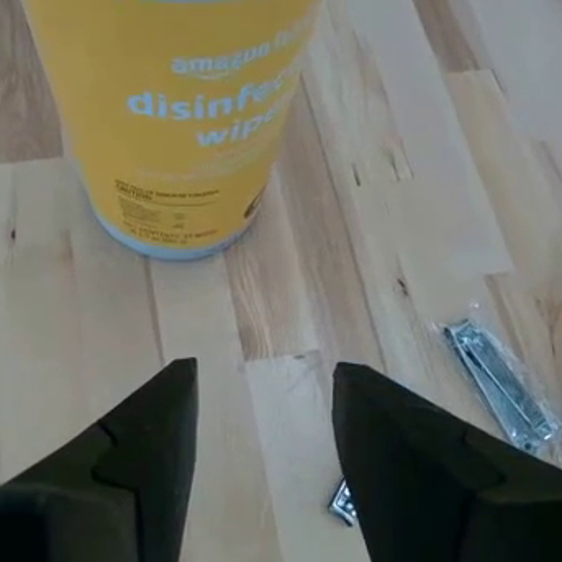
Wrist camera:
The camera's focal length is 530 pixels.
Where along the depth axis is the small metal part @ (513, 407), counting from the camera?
294 millimeters
